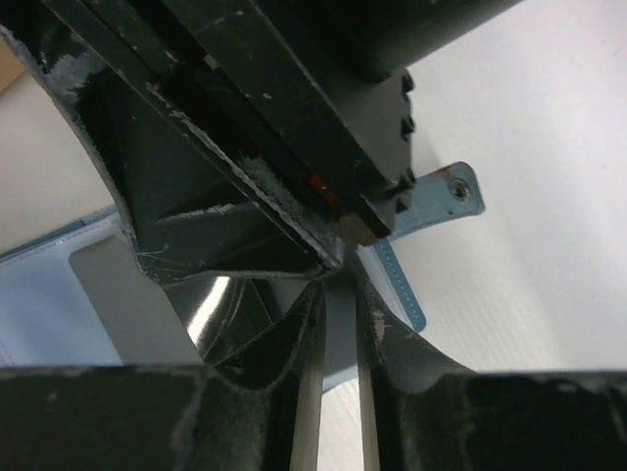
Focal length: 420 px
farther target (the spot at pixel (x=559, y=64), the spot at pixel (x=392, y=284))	spot at pixel (x=559, y=64)
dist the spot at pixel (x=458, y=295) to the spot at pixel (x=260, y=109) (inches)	6.2
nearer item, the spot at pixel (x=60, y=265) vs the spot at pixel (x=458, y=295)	spot at pixel (x=60, y=265)
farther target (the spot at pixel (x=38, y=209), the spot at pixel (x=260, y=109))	spot at pixel (x=38, y=209)
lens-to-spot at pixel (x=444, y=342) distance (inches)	7.5
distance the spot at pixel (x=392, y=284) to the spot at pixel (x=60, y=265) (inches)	4.8
